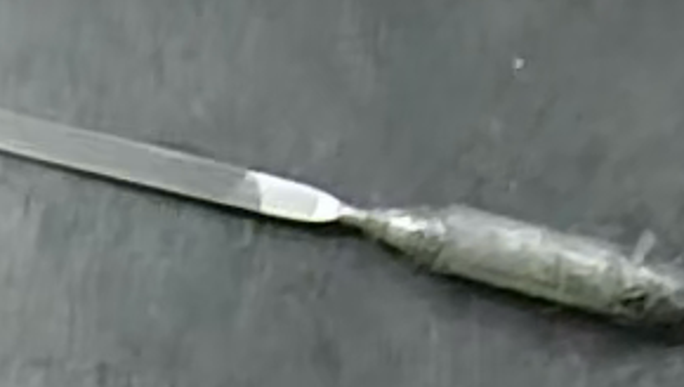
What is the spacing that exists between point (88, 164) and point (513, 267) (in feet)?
0.33

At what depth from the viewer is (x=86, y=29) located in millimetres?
314

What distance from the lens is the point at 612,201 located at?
0.30m

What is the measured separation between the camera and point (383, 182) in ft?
1.00

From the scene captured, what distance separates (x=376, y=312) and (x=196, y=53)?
0.244 ft

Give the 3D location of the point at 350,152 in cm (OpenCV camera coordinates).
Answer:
(0.2, -1.0, 30.6)

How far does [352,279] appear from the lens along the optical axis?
11.82 inches

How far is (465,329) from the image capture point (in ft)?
0.98

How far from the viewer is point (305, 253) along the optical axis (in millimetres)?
301

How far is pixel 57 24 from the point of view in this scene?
12.36 inches

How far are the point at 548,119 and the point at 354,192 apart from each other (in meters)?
0.05

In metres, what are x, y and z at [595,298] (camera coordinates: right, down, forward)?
(0.055, 0.023, 0.284)

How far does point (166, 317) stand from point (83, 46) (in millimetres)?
68

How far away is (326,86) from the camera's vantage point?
310 mm

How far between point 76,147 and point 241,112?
3.9 centimetres

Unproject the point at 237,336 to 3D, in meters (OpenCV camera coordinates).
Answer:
(-0.024, 0.032, 0.298)

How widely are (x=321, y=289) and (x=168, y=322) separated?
0.04 metres

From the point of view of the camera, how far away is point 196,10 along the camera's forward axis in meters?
0.31
